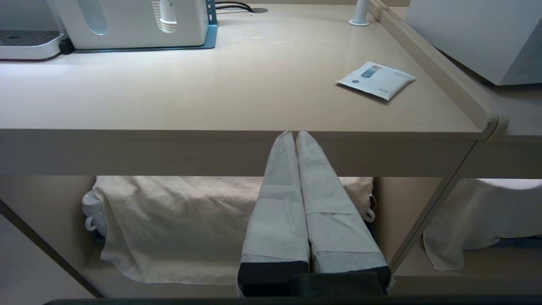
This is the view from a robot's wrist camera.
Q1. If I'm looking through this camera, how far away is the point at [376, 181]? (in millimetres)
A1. 753 mm

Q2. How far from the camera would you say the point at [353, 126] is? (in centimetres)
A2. 40.2 cm

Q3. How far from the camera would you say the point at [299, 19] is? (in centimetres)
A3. 77.6 cm

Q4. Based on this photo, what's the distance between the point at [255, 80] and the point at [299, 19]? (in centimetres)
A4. 38.4 cm

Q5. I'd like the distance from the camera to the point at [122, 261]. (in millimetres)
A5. 743 mm

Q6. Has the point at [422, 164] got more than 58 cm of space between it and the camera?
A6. no

